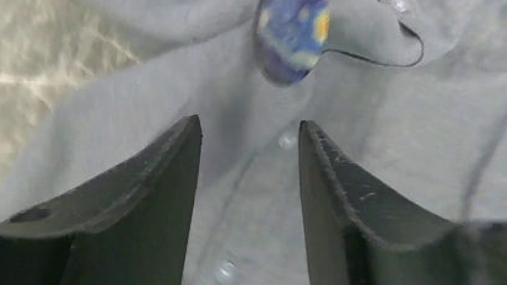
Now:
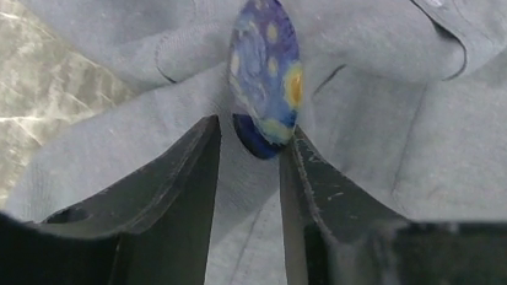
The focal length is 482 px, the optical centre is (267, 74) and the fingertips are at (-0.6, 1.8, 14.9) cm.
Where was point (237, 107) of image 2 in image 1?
[264, 51]
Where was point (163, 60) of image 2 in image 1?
[191, 23]
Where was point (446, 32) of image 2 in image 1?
[408, 30]
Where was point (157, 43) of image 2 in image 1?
[185, 10]
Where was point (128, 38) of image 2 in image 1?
[157, 5]
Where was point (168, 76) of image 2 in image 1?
[194, 36]
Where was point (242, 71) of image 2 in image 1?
[271, 23]
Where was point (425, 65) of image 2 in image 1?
[390, 54]
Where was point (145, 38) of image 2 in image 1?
[172, 6]
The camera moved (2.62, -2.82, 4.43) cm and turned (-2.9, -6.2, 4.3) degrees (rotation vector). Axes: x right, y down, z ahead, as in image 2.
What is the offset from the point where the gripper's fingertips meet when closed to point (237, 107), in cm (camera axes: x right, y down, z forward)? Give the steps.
In image 1: (264, 51)
Lens distortion: small
Without the rotation = (264, 51) rotated by (2.9, 6.2, -4.3) degrees = (314, 25)
Parallax in y = 25 - 107 = -82 px
Pixels from centre = 25 - 74 = -49 px
Depth = (focal length * move down - pixels from centre * move ahead) / parallax = (482 * (-2.82) - (-49) * 4.43) / (-82) = (-1359.24 - (-217.07)) / (-82) = -1142.17 / (-82) = 13.9 cm
Right of the camera = (x - centre x) * depth / focal length = (237 - 267) * 13.9 / 482 = -0.9 cm
Down from the camera = (y - centre y) * depth / focal length = (107 - 74) * 13.9 / 482 = 1.0 cm
Offset = (right, down, depth) - fingertips = (-0.9, 1.0, 13.9) - (-0.6, 1.8, 14.9) = (-0.3, -0.8, -1.0) cm
Between the fingers? maybe
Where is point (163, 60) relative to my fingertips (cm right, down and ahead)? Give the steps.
In image 1: (191, 23)
Lens distortion: small
Without the rotation = (191, 23) rotated by (2.9, 6.2, -4.3) degrees = (239, 3)
Parallax in x = 239 - 163 = 76 px
Pixels from centre = 239 - 267 = -28 px
Depth = (focal length * move right - pixels from centre * move ahead) / parallax = (482 * 2.62 - (-28) * 4.43) / 76 = (1262.84 - (-124.04)) / 76 = 1386.88 / 76 = 18.2 cm
Right of the camera = (x - centre x) * depth / focal length = (163 - 267) * 18.2 / 482 = -3.9 cm
Down from the camera = (y - centre y) * depth / focal length = (60 - 74) * 18.2 / 482 = -0.5 cm
Offset = (right, down, depth) - fingertips = (-3.9, -0.5, 18.2) - (-0.6, 1.8, 14.9) = (-3.3, -2.3, 3.3) cm
Between the fingers? no
